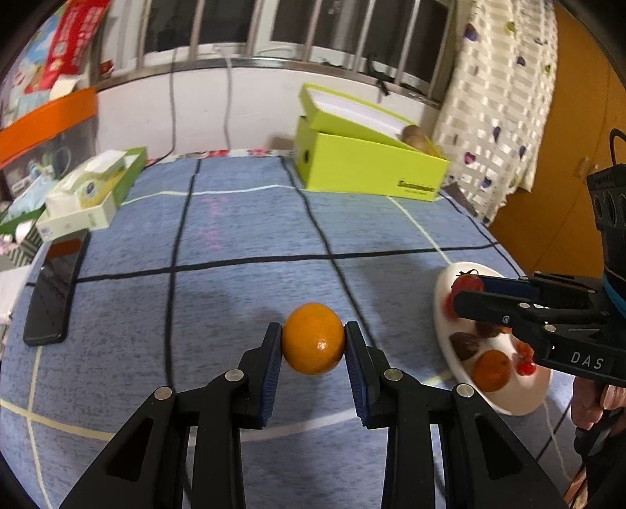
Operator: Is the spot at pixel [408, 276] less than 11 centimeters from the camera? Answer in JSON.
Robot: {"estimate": false}
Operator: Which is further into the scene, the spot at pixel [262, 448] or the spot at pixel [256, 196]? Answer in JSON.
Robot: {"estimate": "spot at pixel [256, 196]"}
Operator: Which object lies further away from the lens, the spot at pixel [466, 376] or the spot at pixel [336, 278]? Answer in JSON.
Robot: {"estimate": "spot at pixel [336, 278]"}
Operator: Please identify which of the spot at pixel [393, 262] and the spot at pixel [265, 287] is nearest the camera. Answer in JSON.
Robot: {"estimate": "spot at pixel [265, 287]"}
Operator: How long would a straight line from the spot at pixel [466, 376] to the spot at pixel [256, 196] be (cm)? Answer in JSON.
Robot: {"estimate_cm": 32.2}
